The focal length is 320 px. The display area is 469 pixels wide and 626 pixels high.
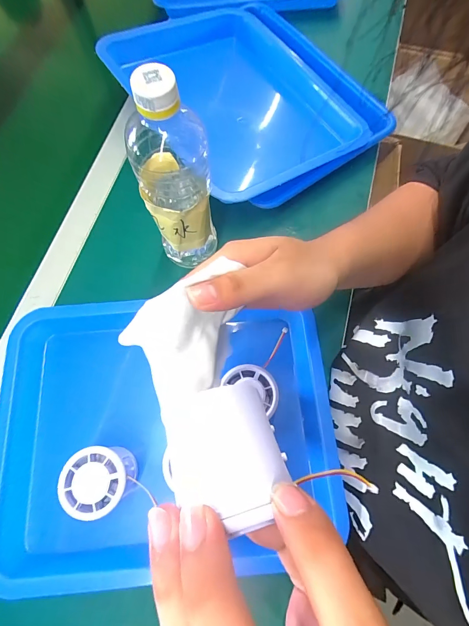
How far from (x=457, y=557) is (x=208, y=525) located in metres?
0.193

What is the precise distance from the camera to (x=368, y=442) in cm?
31.6

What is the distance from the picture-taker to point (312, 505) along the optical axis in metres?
0.116

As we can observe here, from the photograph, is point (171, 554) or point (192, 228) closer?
point (171, 554)

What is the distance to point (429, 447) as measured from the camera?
0.252 m

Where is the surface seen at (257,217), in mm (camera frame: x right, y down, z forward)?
(29, -120, 404)

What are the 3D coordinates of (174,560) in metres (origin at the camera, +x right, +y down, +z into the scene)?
(-0.022, 0.090, 0.117)

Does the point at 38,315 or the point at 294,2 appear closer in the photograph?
the point at 38,315

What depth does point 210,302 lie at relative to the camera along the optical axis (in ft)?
0.650

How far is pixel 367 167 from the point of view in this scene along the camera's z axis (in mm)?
445

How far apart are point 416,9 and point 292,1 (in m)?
0.337

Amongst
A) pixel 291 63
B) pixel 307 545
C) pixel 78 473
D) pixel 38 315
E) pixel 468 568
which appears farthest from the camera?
pixel 291 63

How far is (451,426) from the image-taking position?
224 mm

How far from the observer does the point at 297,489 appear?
4.82 inches

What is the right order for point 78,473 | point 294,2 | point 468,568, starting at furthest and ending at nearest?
point 294,2
point 78,473
point 468,568

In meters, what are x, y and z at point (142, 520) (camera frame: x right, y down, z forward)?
(-0.089, 0.200, 0.309)

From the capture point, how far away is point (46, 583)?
0.899 ft

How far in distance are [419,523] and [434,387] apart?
10.4 cm

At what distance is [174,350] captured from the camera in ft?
0.670

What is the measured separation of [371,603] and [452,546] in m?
0.166

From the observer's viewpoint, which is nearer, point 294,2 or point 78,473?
point 78,473

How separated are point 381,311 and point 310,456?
6.86 inches

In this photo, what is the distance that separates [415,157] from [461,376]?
84.2 cm
